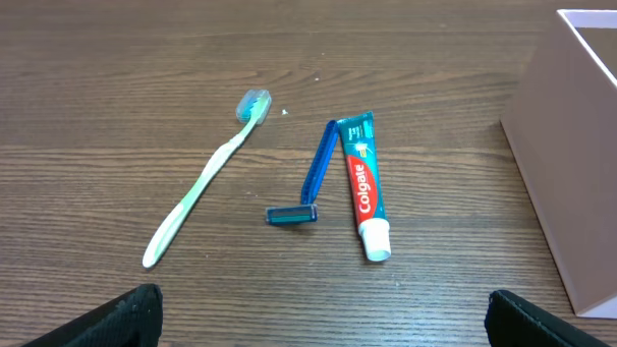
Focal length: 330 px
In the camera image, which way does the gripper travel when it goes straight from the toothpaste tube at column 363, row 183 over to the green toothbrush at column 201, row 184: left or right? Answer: left
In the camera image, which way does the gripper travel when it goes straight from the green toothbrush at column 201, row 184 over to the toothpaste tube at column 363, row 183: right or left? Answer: right
